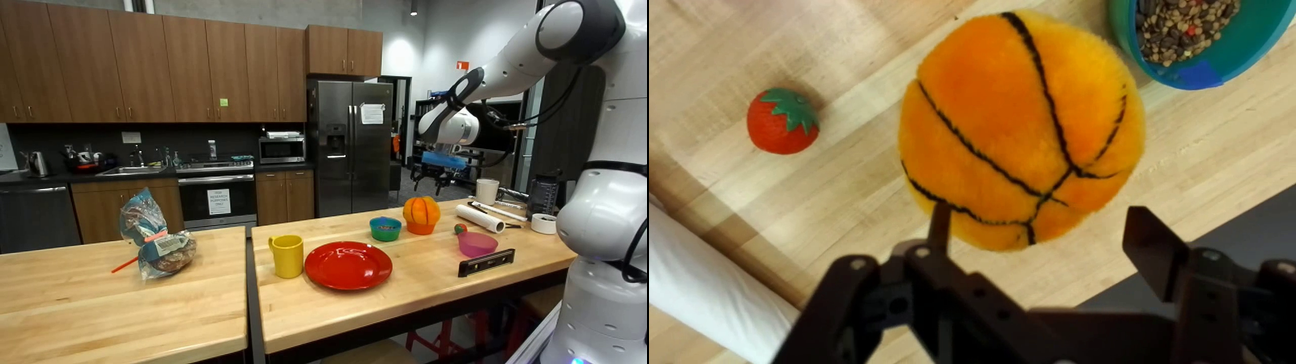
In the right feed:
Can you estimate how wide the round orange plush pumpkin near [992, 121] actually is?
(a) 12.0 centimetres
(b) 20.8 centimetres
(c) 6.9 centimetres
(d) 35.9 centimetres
(a)

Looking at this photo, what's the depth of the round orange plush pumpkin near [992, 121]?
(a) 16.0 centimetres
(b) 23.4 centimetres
(a)

